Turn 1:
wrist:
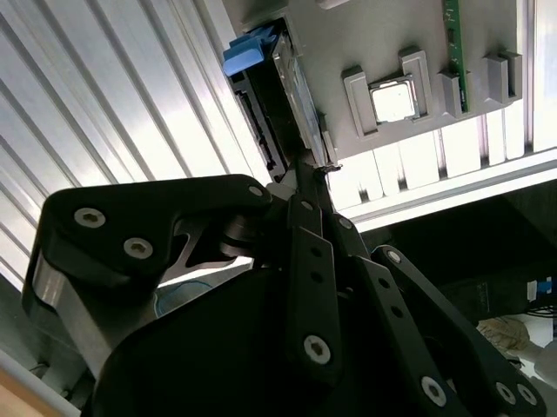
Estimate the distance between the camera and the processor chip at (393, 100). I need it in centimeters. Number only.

28.6

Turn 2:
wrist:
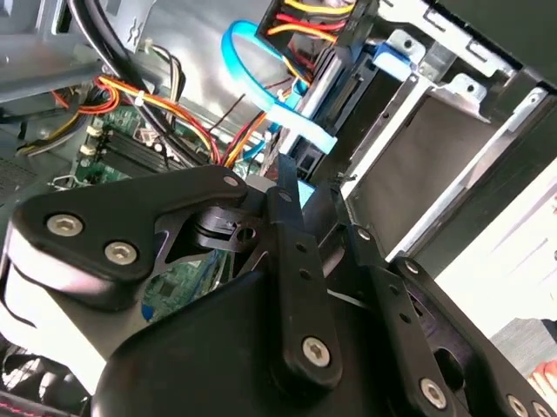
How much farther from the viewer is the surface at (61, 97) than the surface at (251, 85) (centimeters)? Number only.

11.4

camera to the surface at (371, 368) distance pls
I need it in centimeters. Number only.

7.4

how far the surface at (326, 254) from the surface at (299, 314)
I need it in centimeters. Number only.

5.9

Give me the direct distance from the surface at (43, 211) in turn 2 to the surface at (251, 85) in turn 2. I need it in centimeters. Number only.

10.5

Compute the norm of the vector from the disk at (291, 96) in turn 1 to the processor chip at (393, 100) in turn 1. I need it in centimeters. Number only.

16.5

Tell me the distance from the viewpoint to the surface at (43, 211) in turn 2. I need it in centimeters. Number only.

6.8

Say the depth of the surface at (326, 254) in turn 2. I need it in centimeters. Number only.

12.7

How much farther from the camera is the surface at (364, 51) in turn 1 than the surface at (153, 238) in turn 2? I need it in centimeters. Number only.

20.0

